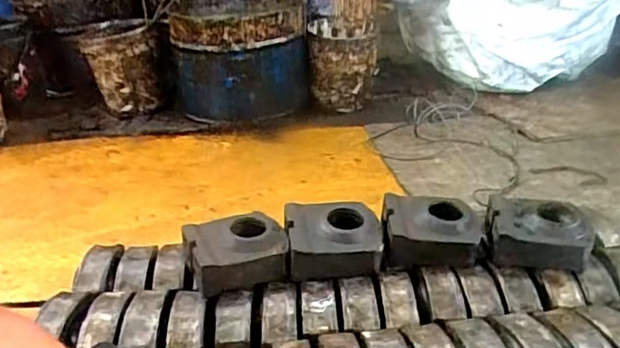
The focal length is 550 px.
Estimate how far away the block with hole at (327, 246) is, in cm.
110.3
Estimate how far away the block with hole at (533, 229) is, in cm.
109.8
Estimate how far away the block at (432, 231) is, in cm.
110.1
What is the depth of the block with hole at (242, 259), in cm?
107.2
